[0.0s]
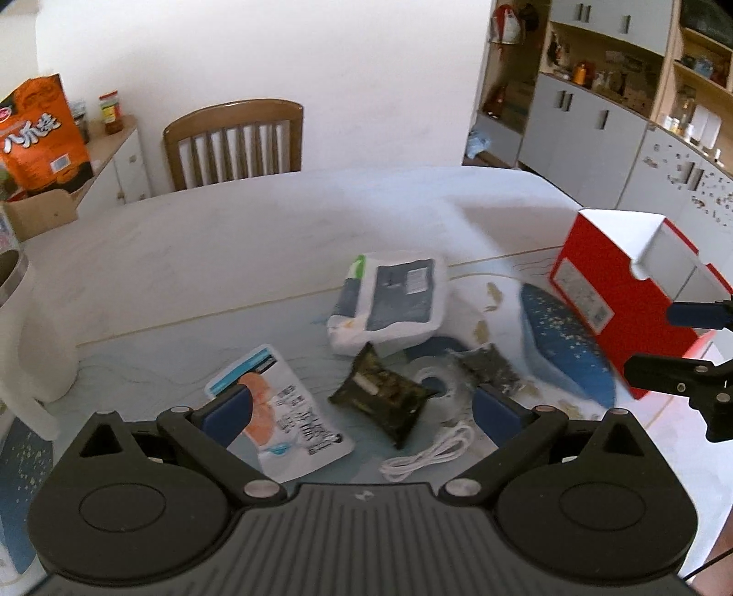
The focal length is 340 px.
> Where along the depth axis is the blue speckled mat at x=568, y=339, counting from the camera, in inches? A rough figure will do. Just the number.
13
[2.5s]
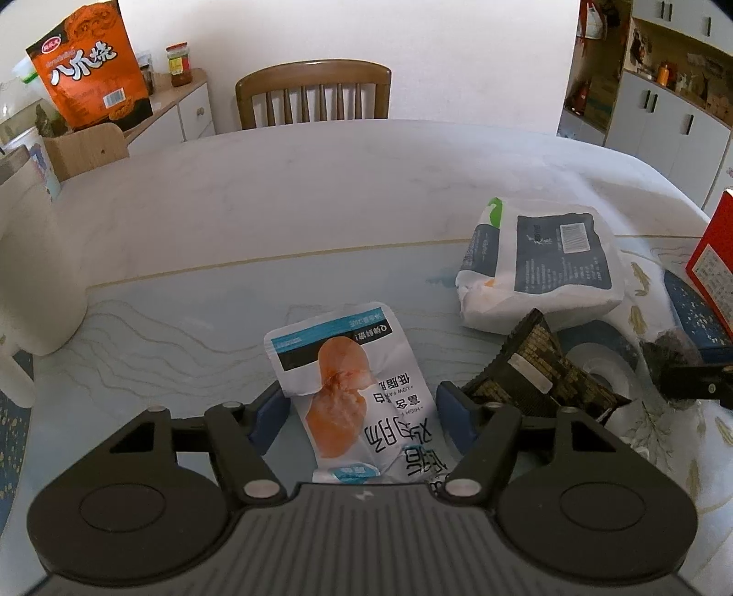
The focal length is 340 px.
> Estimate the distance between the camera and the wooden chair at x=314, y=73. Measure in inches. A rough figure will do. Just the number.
31
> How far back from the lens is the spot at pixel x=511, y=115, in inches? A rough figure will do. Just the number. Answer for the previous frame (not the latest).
93
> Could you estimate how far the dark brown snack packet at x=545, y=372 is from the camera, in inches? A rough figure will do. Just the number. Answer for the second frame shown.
5
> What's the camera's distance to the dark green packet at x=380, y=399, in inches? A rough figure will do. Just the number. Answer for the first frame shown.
9
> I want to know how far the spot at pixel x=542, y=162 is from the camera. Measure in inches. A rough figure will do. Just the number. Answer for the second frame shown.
15
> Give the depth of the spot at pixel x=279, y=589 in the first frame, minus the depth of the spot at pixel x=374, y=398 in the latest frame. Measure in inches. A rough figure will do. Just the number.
-4
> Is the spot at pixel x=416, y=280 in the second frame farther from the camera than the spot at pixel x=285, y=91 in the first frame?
No.
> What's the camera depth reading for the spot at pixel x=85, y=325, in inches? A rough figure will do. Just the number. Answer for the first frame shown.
11
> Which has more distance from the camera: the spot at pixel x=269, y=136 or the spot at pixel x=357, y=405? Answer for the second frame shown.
spot at pixel x=269, y=136
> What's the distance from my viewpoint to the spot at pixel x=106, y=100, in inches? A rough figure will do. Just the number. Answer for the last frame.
15
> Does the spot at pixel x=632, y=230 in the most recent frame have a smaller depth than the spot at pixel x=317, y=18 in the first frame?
Yes.
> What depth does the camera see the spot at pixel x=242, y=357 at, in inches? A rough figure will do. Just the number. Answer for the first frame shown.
10
